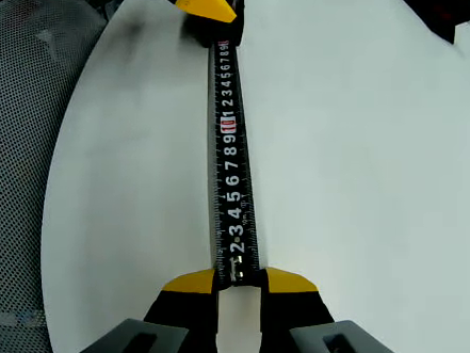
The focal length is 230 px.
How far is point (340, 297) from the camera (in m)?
0.116
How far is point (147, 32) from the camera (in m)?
0.225
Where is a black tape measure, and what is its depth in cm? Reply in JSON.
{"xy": [236, 263], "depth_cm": 10.7}
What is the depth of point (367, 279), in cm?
11.9
